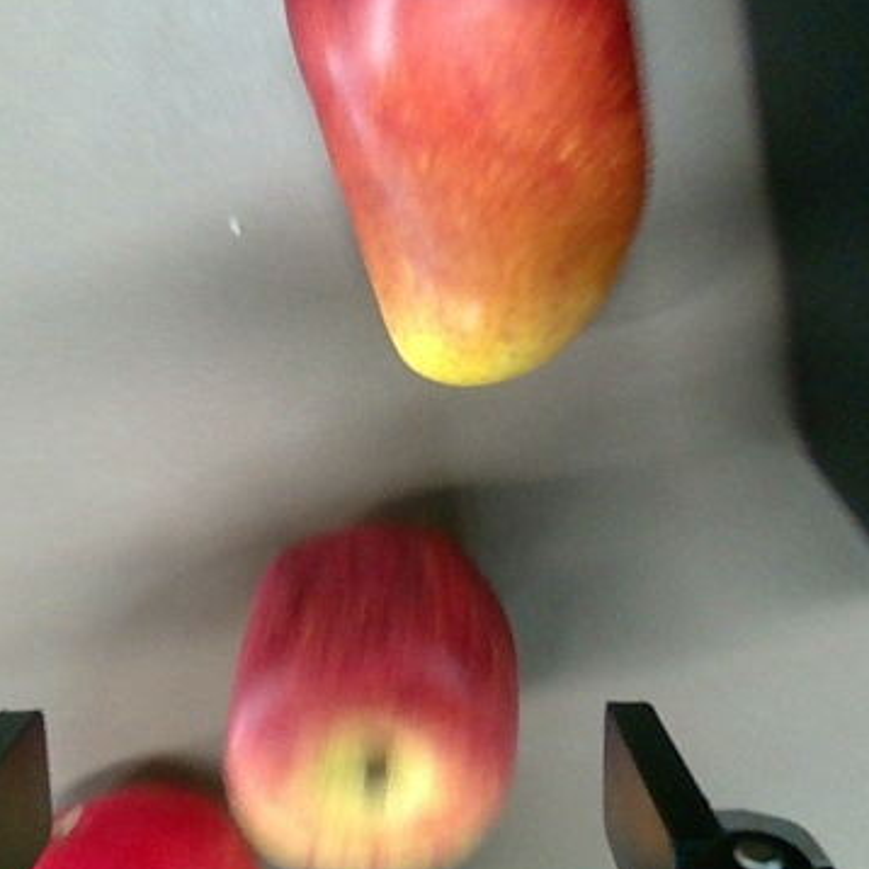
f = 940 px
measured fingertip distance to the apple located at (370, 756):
2 centimetres
